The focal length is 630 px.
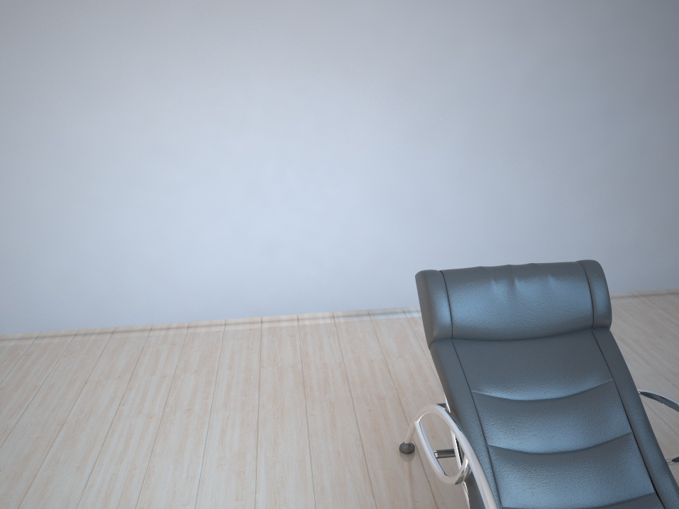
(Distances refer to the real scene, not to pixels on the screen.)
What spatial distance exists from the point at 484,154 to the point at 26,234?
2.98 meters

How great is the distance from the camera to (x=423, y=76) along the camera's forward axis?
12.8ft

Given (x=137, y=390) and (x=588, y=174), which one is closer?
(x=137, y=390)

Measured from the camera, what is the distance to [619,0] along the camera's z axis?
388cm

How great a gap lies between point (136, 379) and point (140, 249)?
0.89 m

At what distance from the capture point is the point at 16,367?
382 centimetres

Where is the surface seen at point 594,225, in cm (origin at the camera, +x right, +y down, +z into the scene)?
(176, -20, 435)

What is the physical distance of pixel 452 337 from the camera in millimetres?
2416

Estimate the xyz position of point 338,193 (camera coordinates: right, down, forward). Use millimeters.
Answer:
(-9, -399, 4098)

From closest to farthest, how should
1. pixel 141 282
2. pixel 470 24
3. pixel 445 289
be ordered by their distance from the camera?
pixel 445 289 < pixel 470 24 < pixel 141 282

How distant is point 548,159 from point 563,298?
1.95m

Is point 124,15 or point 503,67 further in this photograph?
point 503,67

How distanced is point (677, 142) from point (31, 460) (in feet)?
14.0

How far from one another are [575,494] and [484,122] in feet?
8.44

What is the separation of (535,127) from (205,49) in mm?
2130

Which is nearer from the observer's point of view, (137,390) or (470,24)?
(137,390)

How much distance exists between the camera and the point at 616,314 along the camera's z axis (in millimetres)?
4285

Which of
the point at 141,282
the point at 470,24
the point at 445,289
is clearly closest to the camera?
the point at 445,289

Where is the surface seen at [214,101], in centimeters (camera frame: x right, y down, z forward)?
(-76, -93, 384)

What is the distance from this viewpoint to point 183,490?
2.72 meters

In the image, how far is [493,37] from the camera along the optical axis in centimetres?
388

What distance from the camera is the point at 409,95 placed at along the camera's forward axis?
3943 millimetres

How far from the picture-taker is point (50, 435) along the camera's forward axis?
10.3ft
